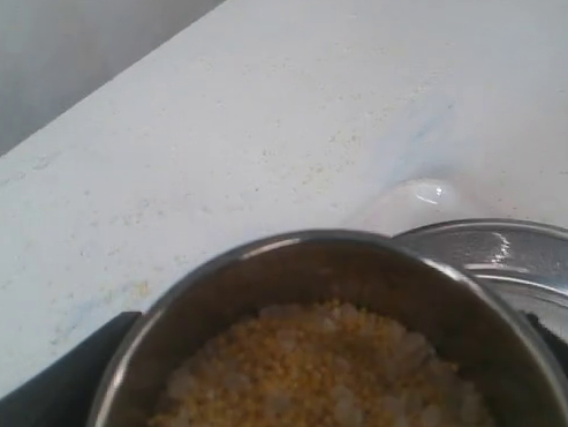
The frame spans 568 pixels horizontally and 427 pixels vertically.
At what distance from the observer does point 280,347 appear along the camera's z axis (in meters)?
0.099

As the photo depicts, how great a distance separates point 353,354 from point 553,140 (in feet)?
1.160

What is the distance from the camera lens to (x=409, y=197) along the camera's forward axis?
35.5 cm

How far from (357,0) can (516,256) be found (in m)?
0.351

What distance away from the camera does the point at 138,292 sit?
1.139 feet

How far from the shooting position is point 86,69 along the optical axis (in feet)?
1.787

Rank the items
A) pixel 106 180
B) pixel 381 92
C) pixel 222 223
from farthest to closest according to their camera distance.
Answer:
pixel 381 92, pixel 106 180, pixel 222 223

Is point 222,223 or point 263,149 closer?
point 222,223

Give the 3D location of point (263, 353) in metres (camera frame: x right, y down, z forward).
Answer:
(-0.004, 0.025, 0.102)

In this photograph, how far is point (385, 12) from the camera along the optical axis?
0.532 metres

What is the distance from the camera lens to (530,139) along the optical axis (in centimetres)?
39.6

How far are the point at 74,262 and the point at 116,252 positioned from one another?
0.087ft

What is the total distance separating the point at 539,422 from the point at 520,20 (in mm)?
493

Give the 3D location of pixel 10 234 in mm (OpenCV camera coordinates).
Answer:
(-181, 14, 392)

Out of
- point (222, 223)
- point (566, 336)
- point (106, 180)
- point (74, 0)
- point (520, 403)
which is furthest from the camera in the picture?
point (74, 0)

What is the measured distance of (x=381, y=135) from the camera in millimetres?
416

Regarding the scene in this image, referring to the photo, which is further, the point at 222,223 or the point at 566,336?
the point at 222,223

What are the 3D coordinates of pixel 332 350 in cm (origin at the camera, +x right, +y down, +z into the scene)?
(0.8, 2.4, 9.8)

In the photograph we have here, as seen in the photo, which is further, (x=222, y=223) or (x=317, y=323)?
(x=222, y=223)

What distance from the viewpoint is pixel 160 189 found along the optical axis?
404mm

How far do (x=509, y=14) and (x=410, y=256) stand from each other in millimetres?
486

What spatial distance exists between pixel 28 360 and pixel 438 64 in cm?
36.8

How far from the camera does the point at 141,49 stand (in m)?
0.582
